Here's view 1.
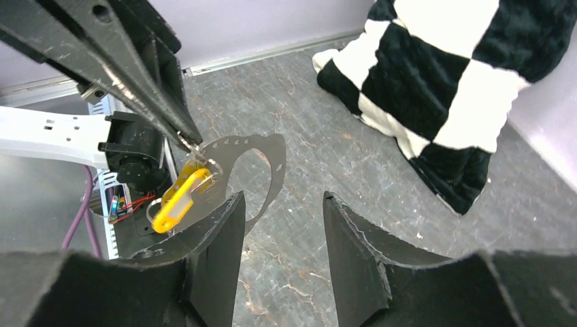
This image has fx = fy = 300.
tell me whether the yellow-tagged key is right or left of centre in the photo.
Left.

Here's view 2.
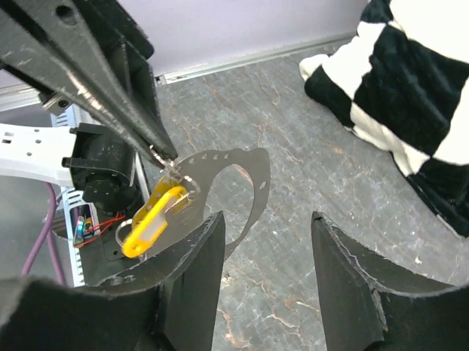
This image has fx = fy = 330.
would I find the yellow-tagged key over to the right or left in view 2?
Left.

